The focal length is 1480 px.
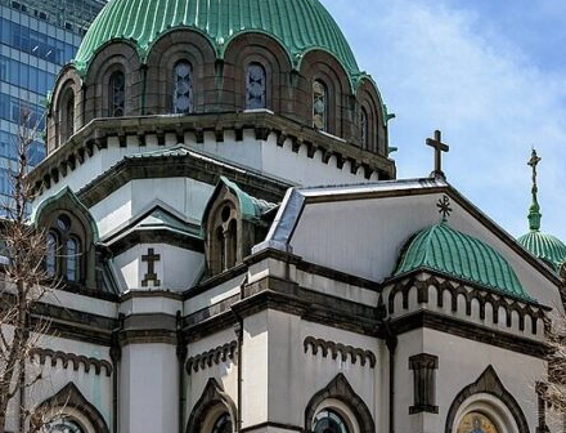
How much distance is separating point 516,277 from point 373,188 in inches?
200

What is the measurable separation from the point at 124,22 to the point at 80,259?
9613mm

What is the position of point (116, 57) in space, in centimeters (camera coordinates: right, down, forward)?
(-526, -501, 4666)

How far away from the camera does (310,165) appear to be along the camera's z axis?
151 ft

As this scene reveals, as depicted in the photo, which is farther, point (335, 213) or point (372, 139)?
point (372, 139)

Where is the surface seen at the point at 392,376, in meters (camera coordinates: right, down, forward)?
(2.93, 4.27, 39.24)

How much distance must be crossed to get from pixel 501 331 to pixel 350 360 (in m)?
4.51

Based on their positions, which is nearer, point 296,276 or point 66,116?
point 296,276

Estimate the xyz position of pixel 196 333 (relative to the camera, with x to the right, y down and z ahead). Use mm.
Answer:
(-2355, 3158, 39960)

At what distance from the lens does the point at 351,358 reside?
127 feet

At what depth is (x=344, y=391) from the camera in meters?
38.3

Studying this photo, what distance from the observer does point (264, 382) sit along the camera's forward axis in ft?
121

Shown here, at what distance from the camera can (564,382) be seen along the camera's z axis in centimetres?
4117

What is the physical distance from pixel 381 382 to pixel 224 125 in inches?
396

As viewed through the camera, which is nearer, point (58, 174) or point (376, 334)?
point (376, 334)

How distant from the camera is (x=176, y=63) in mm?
46129

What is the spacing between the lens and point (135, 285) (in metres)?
41.4

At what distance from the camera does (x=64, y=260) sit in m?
41.3

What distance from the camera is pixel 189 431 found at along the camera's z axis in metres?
39.5

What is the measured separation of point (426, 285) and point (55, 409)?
10.2 m

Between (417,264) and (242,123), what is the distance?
8048 mm
